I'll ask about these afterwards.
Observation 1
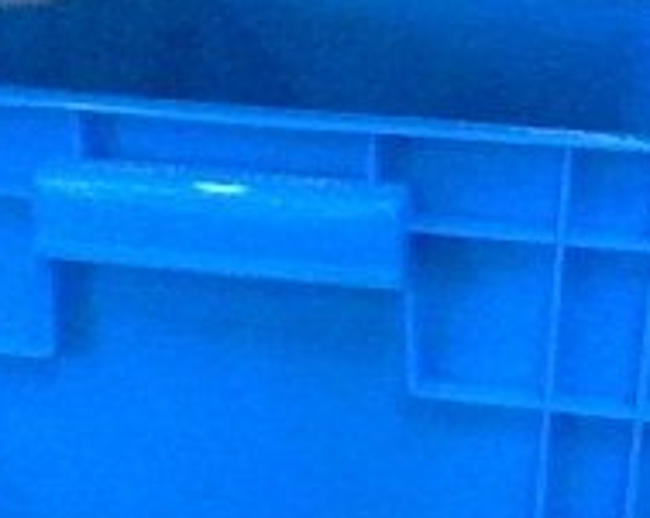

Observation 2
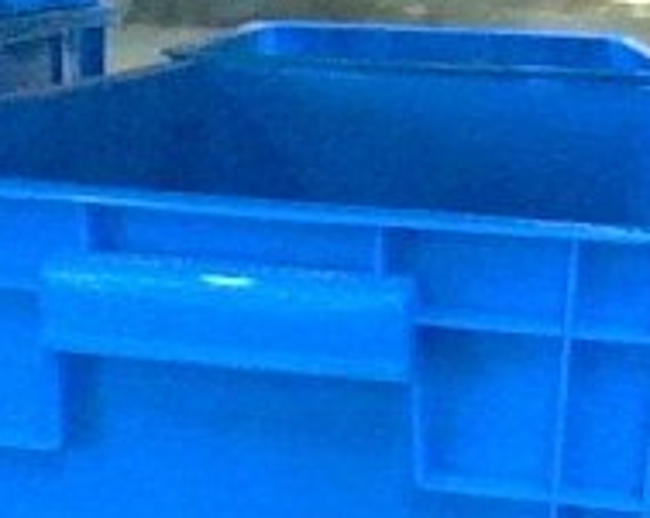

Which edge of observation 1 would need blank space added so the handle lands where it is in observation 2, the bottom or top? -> top
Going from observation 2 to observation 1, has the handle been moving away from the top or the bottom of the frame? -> the bottom
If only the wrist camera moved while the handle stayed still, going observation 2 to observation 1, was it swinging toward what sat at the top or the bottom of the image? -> the bottom
